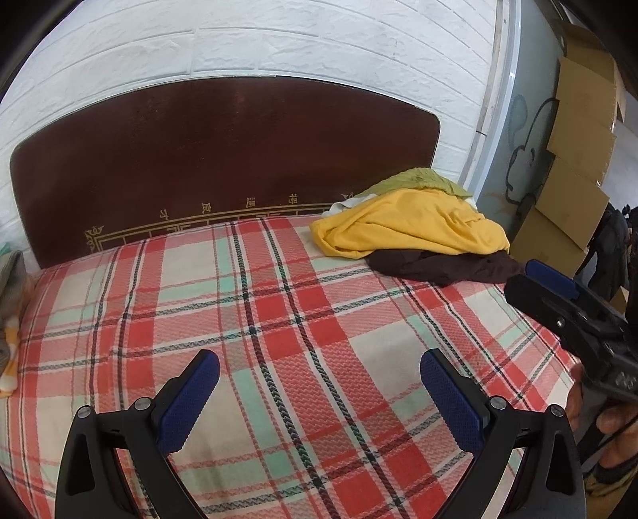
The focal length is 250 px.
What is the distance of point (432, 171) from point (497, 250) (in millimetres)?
211

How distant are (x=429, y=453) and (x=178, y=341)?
0.851 feet

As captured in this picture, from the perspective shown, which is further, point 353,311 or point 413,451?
point 353,311

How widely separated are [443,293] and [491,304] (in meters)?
0.10

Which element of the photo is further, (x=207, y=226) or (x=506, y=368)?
(x=207, y=226)

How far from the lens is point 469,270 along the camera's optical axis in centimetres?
34.4

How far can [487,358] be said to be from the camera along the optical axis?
24.5 cm

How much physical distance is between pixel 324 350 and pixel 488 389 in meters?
0.20

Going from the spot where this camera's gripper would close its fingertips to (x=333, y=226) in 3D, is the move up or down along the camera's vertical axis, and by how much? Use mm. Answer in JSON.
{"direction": "up", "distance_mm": 107}

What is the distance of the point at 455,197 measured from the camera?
16.89 inches

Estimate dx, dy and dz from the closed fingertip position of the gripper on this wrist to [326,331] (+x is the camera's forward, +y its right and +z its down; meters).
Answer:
(0.119, 0.007, 0.019)

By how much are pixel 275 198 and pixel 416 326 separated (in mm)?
295

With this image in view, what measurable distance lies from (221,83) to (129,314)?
12.28 inches

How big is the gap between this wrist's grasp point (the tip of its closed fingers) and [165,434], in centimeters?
9.1

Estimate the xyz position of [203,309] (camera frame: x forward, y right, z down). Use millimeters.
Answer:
(244, -126, 33)

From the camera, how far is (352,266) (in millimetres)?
325

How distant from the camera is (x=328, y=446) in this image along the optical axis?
16.5 centimetres

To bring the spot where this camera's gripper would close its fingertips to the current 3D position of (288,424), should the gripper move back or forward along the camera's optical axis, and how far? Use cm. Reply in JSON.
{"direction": "forward", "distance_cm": 4.5}

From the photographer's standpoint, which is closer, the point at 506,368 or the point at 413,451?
the point at 413,451

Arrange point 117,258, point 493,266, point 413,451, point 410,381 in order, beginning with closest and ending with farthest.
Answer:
point 413,451 < point 410,381 < point 117,258 < point 493,266

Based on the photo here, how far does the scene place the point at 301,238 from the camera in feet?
1.15

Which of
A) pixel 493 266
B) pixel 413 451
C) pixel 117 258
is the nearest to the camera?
pixel 413 451

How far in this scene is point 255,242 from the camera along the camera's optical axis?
33.4 cm

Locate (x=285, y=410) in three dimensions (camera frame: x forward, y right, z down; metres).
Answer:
(0.184, -0.029, 0.110)

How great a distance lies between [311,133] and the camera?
0.34 meters

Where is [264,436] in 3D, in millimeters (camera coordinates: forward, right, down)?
(164, -44, 125)

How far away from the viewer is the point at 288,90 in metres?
0.27
